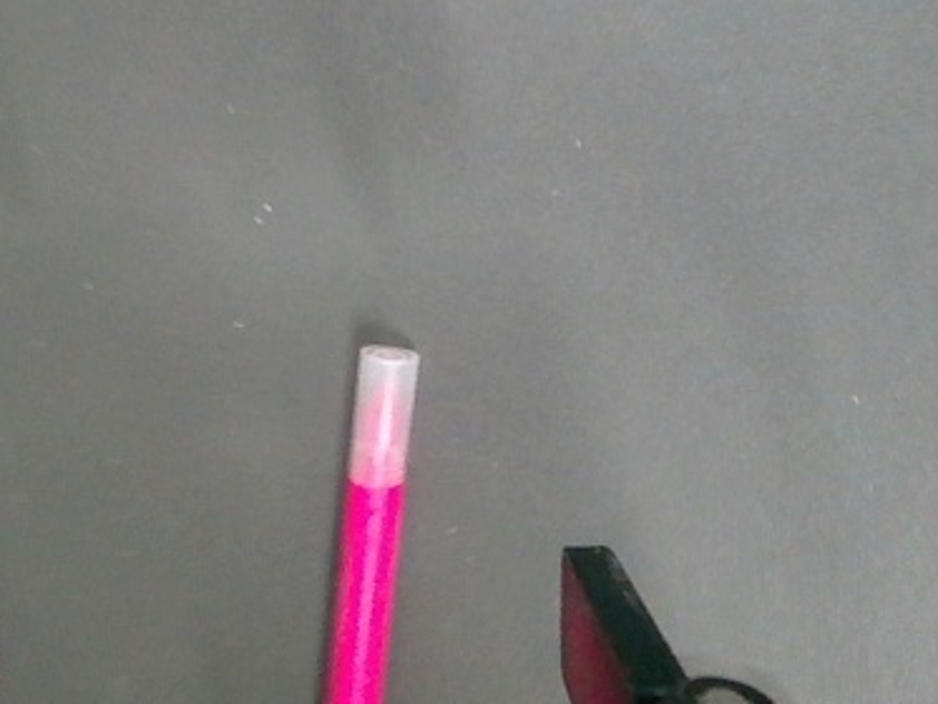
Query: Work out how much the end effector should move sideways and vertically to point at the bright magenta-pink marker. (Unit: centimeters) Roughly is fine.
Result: 2 centimeters right, 2 centimeters up.
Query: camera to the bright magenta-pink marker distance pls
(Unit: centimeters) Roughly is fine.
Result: 26 centimeters.
